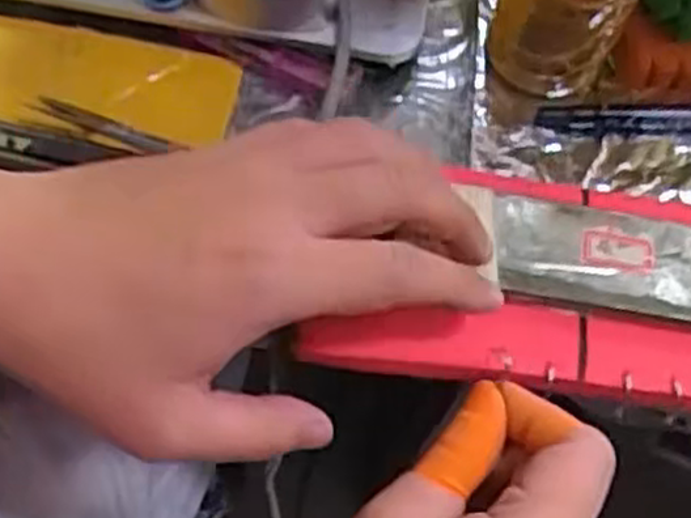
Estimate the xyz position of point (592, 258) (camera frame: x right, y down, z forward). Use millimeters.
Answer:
(92, 0, 359)

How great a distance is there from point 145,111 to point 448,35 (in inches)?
5.54

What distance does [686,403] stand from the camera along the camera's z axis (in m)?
0.35

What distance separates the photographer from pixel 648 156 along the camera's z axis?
1.357 feet

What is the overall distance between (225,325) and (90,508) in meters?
0.23

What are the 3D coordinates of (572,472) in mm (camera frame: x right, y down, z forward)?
(71, 67, 300)

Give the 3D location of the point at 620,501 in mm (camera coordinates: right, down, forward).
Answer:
(274, 242, 955)

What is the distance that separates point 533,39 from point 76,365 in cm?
23.1

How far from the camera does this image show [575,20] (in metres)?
0.38

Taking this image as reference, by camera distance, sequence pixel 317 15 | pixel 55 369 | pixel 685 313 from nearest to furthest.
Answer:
pixel 55 369, pixel 685 313, pixel 317 15

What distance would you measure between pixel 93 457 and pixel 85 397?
0.634 feet

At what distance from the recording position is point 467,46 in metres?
0.44

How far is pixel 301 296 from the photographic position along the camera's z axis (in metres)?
0.29

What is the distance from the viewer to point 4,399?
1.522 feet

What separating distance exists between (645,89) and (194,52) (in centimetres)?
20.2

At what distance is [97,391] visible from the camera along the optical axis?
0.933 ft

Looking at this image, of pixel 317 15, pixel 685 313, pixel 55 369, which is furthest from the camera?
pixel 317 15

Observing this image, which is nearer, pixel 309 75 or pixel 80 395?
pixel 80 395

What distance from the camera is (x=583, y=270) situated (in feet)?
1.17

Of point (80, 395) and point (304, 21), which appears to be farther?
point (304, 21)

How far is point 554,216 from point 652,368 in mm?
67

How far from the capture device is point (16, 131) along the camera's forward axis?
1.250 feet

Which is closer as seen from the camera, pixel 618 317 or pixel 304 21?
pixel 618 317
